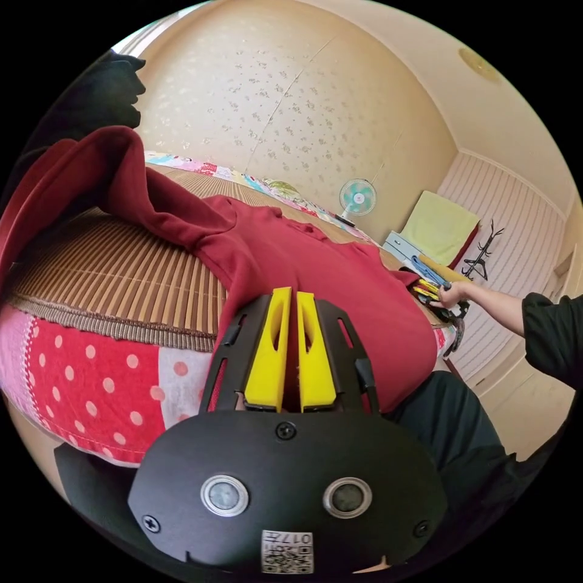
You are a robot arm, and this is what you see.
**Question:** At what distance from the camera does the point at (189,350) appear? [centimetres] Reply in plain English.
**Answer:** Relative to the camera, the point at (189,350) sits at a depth of 10.7 cm.

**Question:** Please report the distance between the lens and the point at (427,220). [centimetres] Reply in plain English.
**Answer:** In camera coordinates, the point at (427,220) has a depth of 210.6 cm.

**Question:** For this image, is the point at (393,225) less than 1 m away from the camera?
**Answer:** Nope

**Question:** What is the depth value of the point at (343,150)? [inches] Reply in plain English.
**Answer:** The point at (343,150) has a depth from the camera of 58.5 in.

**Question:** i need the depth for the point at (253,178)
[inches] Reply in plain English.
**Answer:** The depth of the point at (253,178) is 55.7 in.

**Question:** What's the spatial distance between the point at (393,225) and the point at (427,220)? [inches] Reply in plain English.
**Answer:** The real-world distance between the point at (393,225) and the point at (427,220) is approximately 23.9 in.

